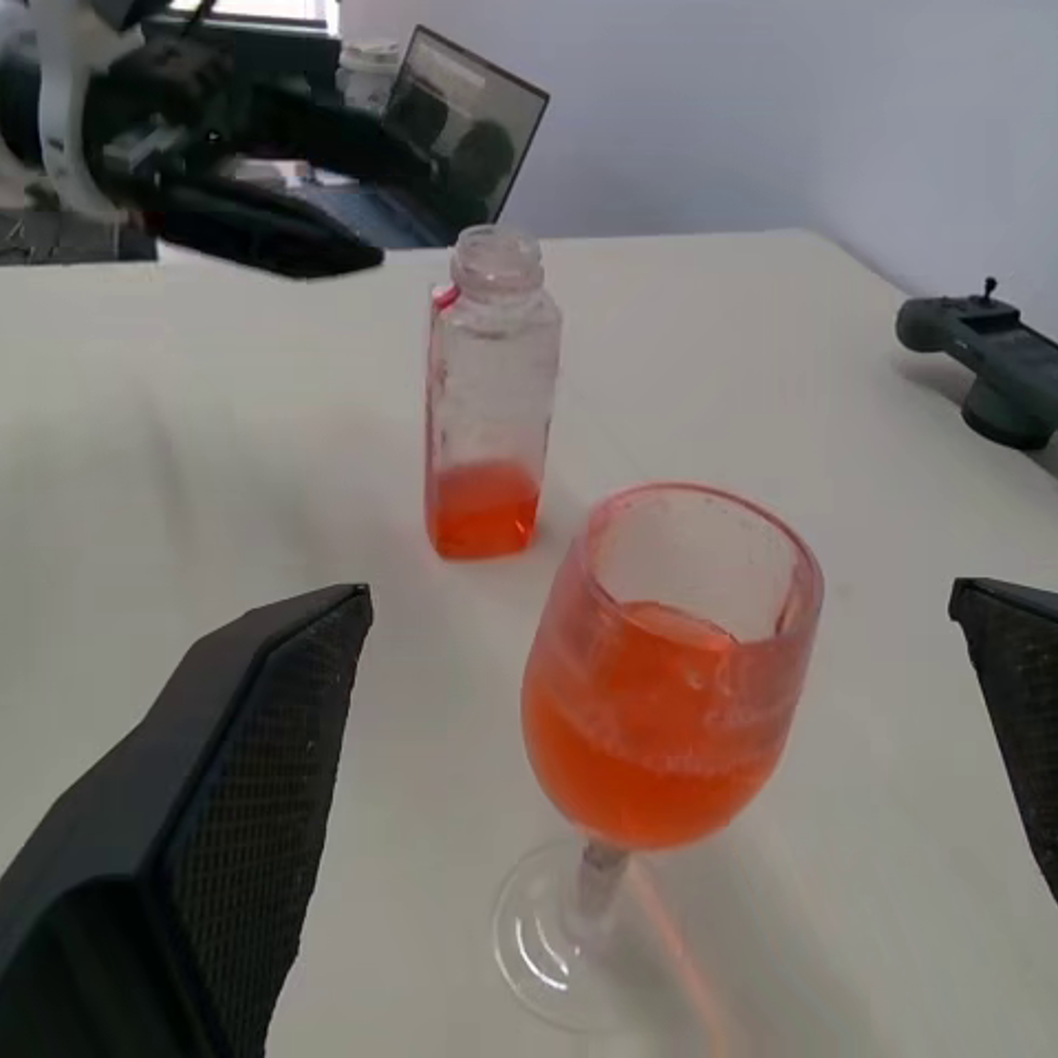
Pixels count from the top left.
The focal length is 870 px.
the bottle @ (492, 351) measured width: 5.9cm
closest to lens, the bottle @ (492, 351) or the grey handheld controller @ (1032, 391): the bottle
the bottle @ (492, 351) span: 16.0cm
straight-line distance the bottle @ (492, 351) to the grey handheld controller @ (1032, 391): 40.5cm
